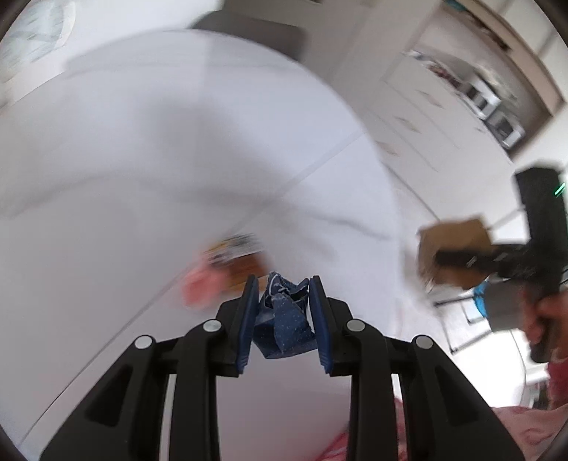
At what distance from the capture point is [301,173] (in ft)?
1.161

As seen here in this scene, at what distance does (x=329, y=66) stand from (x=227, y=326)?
207.2 cm

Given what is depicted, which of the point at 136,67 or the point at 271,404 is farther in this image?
the point at 136,67

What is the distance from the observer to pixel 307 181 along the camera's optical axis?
349mm

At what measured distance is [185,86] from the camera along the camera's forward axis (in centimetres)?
37.7

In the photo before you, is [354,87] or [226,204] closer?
[226,204]

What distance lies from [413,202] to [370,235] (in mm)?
1747

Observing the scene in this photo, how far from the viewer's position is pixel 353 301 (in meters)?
0.278

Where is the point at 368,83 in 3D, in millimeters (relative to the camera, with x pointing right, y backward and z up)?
(676, -1456, 1176)

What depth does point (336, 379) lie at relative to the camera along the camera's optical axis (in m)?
0.222

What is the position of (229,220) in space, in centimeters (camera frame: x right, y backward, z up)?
(-6.6, -27.4, 1.3)

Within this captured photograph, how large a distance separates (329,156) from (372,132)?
1642mm

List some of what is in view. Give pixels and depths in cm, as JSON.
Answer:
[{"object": "pink wad", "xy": [201, 285], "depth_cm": 21.2}, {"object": "crumpled blue wrapper", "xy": [282, 318], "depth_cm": 10.2}, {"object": "shiny snack wrapper", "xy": [236, 248], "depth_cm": 25.2}, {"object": "white table", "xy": [120, 182], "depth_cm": 24.2}]

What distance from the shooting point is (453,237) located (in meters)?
0.191

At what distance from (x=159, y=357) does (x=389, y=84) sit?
1.945 meters

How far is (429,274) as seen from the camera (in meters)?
0.195

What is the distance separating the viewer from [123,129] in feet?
0.916

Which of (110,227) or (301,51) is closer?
(110,227)
